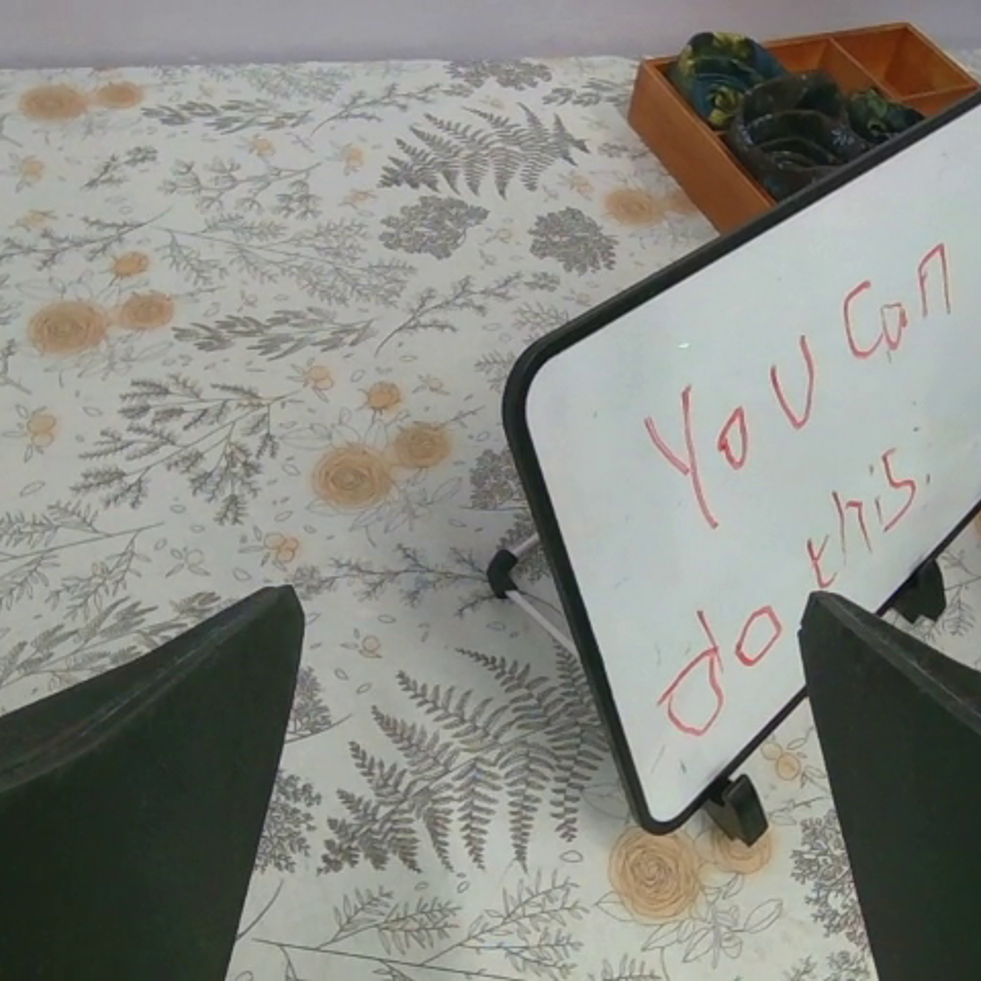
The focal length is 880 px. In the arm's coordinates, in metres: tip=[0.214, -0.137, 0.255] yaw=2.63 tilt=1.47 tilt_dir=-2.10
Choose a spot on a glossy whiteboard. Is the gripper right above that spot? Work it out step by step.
Glossy whiteboard: pixel (759, 417)
Spot straight below the gripper: (478, 889)
Error right in the picture: about 0.086 m
Error up in the picture: about 0.137 m
Picture right, in the arm's axes = (cos(yaw), sin(yaw)) = (cos(2.63), sin(2.63)) = (-0.872, 0.490)
Picture up, in the arm's axes = (-sin(yaw), cos(yaw)) = (-0.490, -0.872)
Move = error right * picture right + error up * picture up = 0.086 * (-0.872, 0.490) + 0.137 * (-0.490, -0.872) = (-0.142, -0.077) m
Target = tip + move = (0.214, -0.137) + (-0.142, -0.077) = (0.072, -0.214) m
Distance to move = sqrt((-0.142)^2 + (-0.077)^2) = 0.162 m
Lined up (within 0.02 m)? 0.162 >= 0.02, so no
